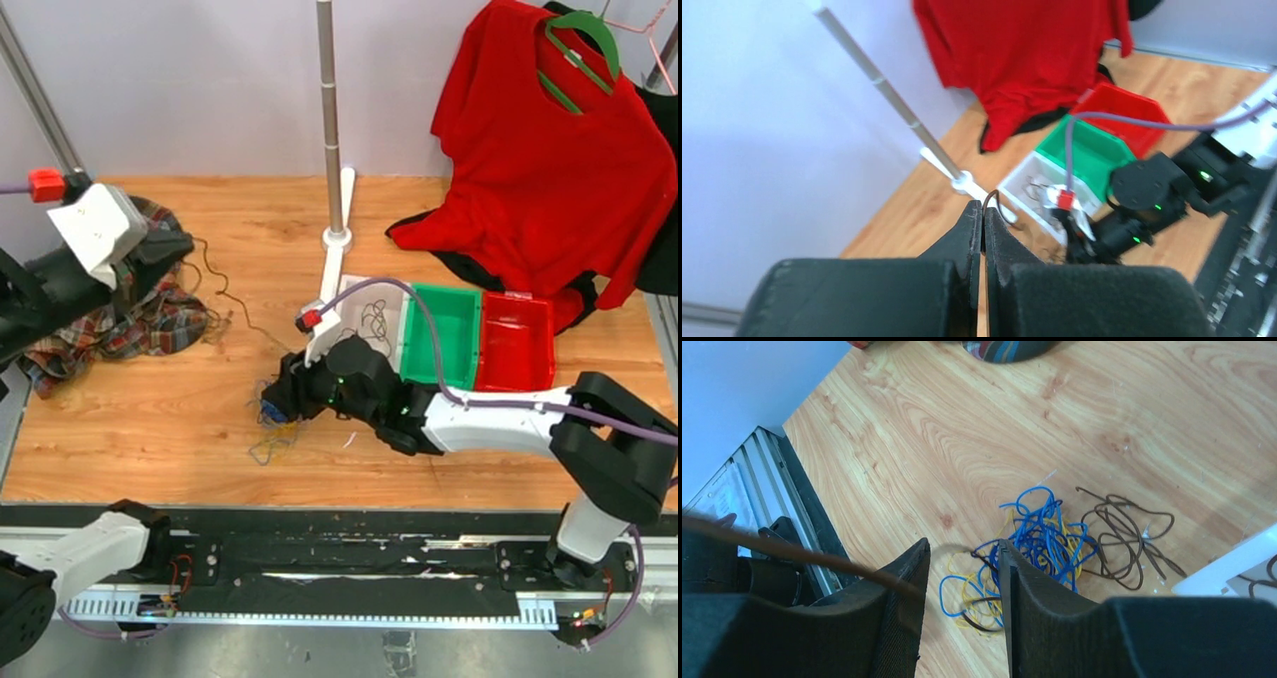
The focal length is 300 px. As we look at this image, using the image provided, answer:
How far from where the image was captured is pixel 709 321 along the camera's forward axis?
0.614m

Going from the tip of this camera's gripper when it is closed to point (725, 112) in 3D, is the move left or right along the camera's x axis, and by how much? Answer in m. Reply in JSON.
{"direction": "left", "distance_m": 0.457}

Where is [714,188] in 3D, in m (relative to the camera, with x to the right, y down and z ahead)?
(-0.505, 0.031, 0.557)

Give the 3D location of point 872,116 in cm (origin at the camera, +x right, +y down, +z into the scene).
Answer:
(-27.5, -13.5, 73.4)

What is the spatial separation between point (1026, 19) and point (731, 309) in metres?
0.928

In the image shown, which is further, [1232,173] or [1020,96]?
[1020,96]

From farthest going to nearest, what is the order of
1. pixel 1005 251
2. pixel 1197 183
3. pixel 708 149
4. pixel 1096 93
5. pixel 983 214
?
pixel 1096 93, pixel 708 149, pixel 1197 183, pixel 983 214, pixel 1005 251

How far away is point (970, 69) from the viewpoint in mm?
812

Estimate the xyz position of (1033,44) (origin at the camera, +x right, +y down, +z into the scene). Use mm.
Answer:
(120, -318, 752)

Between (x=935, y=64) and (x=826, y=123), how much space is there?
12.09 inches

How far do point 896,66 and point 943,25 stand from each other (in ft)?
0.489

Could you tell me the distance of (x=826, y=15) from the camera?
15.83 inches

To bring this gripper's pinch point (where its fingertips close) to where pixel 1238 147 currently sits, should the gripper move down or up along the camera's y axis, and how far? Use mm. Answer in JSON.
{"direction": "up", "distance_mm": 45}

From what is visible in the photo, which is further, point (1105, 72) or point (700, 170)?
point (1105, 72)

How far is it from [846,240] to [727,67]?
48.3 centimetres

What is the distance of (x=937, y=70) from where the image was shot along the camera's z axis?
0.807m

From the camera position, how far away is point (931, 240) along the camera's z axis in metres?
0.743

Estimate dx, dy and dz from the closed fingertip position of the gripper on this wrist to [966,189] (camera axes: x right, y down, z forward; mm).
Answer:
(-47, 27, 611)

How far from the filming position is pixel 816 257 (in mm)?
770

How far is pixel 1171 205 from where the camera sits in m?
0.329

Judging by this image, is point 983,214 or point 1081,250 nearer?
point 983,214

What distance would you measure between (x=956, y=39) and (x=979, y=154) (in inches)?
11.75

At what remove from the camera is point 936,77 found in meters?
0.828

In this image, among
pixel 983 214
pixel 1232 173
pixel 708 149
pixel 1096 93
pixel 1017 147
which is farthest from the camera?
pixel 1017 147

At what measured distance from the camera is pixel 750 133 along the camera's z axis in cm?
56.5

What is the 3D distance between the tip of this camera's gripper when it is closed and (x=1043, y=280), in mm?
117

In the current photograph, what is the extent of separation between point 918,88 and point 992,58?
210mm
